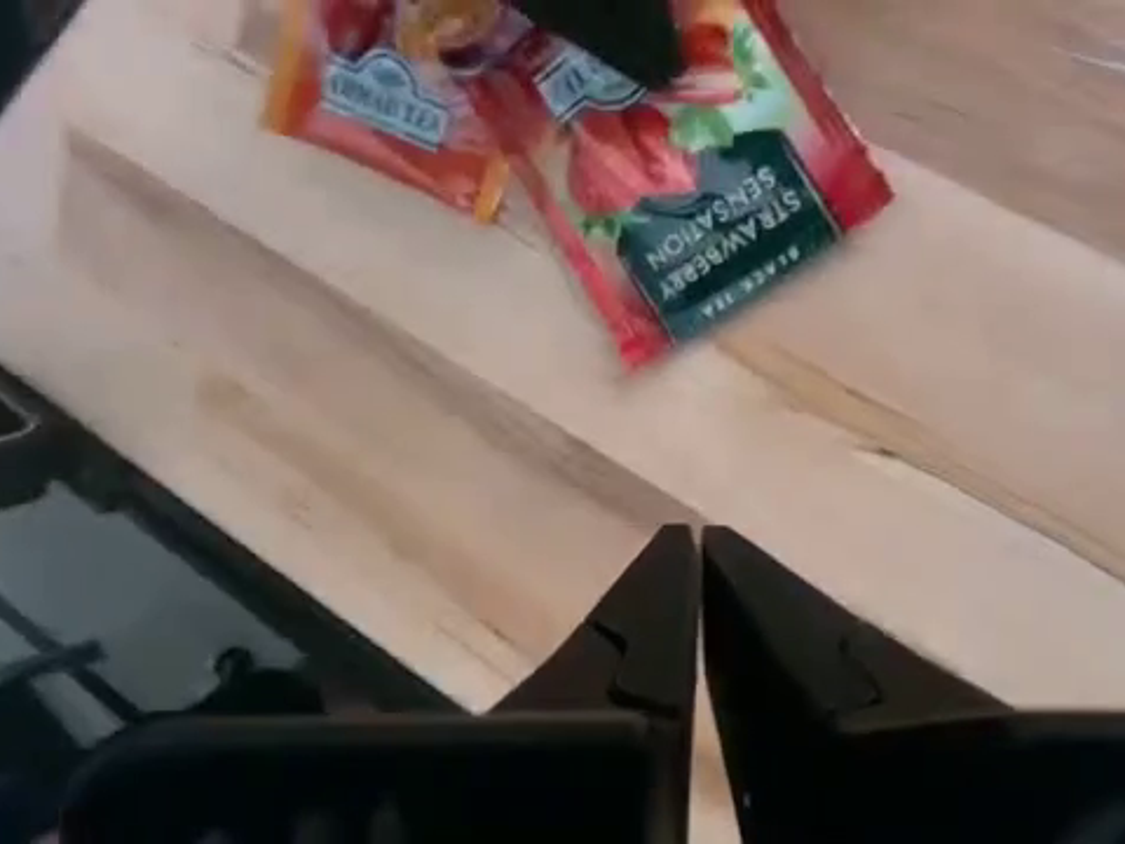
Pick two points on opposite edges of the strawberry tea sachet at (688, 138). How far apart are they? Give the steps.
Actual size ~ 6.4 cm
Endpoints: (546, 222), (809, 68)
Size in pixels = sqrt((809 - 546)**2 + (222 - 68)**2) = 305 px
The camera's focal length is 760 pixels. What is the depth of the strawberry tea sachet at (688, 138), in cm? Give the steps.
Distance = focal length * actual size / size in pixels = 760 * 6.4 / 305 = 15.9 cm
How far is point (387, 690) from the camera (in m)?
0.235
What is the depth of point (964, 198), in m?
0.142
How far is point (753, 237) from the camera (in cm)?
15.6
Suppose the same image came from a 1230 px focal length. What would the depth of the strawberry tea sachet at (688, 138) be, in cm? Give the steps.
Distance = focal length * actual size / size in pixels = 1230 * 6.4 / 305 = 25.8 cm
